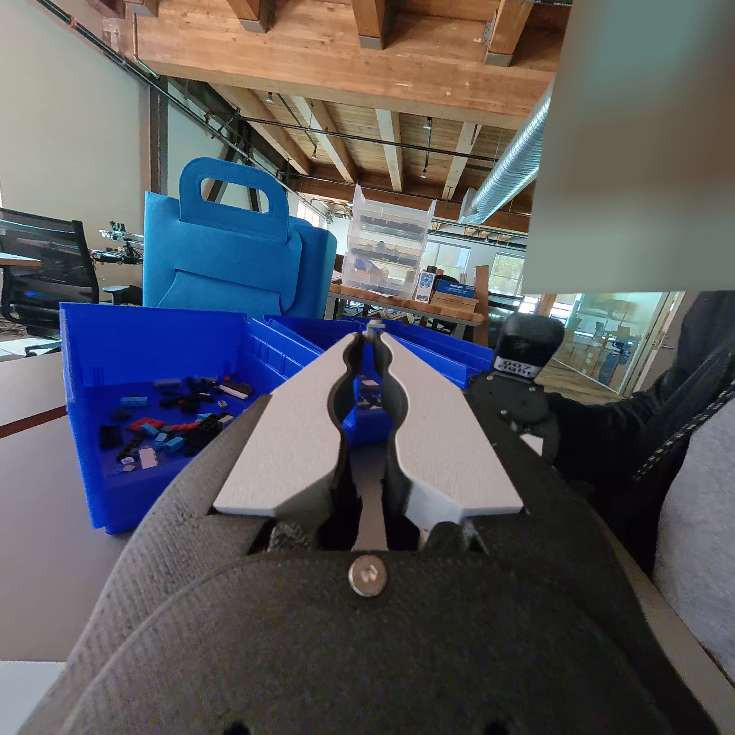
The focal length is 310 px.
Which is further off, the spot at [374, 458] or the spot at [528, 93]? Reply in plain English. The more distant is the spot at [528, 93].
Does the spot at [582, 716] or the spot at [360, 257] sit farther from the camera? Reply in plain English. That's the spot at [360, 257].
What's the range from the camera to the spot at [476, 126]? Roughly is fine. Reply in plain English. The depth is 152 in.
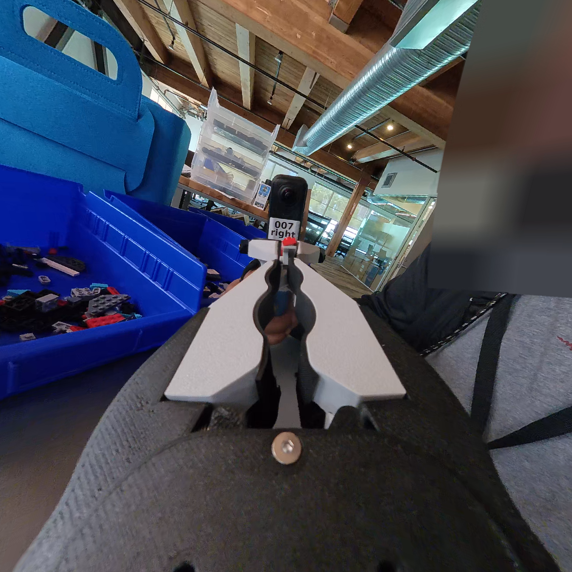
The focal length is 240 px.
Which is further off, the spot at [248, 342] or the spot at [358, 71]? Reply in plain English. The more distant is the spot at [358, 71].
Does the spot at [59, 449] or the spot at [125, 6] sit farther from the camera? Reply in plain English. That's the spot at [125, 6].
What's the range from the camera to the spot at [40, 503]? Roughly is fine. Reply in plain English. The depth is 5 in.
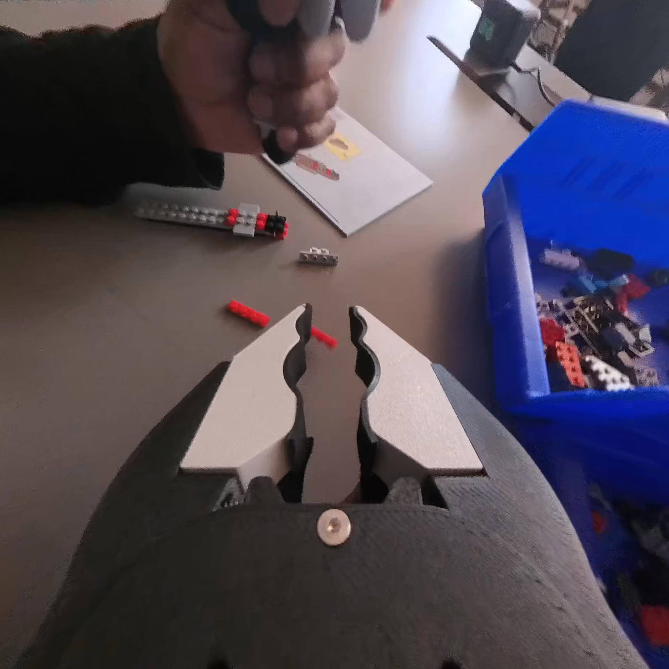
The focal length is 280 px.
Which is further off, the spot at [71, 224] or the spot at [146, 386]? Reply in plain English. The more distant is the spot at [71, 224].
Does the spot at [553, 144] or the spot at [460, 110] sit farther from the camera? Reply in plain English. That's the spot at [460, 110].
What's the range from the camera to the spot at [416, 163]? Roughly is fine. Reply in plain English. The depth is 12 in.
